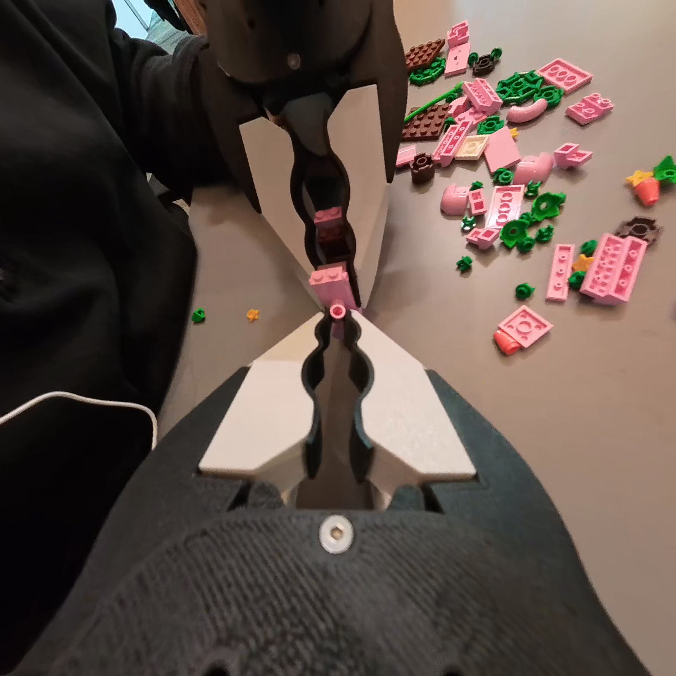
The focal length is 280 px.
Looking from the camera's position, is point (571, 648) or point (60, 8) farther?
point (60, 8)

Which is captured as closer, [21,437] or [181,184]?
[21,437]

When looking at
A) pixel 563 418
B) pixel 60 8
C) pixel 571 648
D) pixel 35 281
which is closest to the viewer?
pixel 571 648

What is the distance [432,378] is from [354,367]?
3.0cm

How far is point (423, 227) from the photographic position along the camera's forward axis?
185 mm

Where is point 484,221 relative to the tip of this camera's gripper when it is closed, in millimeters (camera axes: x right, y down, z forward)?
(88, -56, 18)

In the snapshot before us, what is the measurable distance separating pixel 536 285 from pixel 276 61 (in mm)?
161

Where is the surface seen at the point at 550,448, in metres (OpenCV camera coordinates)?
(0.090, 0.047, 0.120)

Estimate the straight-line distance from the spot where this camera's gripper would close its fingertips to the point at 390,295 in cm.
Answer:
4.1

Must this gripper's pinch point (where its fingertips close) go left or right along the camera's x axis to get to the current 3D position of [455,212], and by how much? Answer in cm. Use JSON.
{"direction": "right", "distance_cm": 7.4}

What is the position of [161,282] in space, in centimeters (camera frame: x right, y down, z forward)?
(-14.0, -4.4, 22.6)

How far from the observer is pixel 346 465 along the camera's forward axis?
0.482 feet

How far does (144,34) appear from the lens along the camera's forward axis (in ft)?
10.382

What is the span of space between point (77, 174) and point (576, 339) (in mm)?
301

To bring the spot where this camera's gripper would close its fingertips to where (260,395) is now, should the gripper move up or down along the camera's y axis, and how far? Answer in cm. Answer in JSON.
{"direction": "down", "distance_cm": 3.1}

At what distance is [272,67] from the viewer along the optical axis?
4.94 inches

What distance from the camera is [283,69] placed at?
4.93 inches

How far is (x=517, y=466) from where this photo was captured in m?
0.065

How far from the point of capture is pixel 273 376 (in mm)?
90

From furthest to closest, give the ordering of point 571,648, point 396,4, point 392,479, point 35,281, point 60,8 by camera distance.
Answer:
1. point 396,4
2. point 60,8
3. point 35,281
4. point 392,479
5. point 571,648

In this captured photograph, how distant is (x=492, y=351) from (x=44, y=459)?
0.770ft

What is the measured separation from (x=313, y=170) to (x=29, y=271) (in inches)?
6.83

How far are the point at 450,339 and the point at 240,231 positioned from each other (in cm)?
20.3

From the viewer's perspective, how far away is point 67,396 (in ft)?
0.476

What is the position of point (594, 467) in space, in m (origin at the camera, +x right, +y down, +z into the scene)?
(0.102, 0.051, 0.113)

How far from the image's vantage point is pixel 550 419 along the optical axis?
0.405 ft

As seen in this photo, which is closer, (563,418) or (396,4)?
(563,418)
